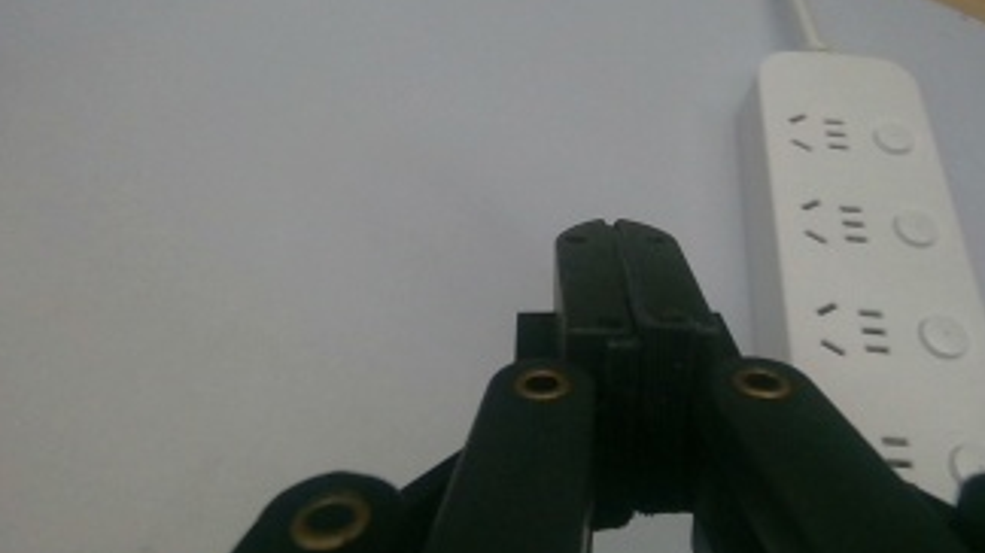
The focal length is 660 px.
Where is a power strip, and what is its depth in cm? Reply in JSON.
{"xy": [867, 302], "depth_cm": 21.6}
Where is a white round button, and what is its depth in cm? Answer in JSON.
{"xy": [895, 135], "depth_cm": 25.4}
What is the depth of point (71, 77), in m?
0.31
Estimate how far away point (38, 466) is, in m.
0.21
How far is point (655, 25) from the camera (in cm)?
33.3
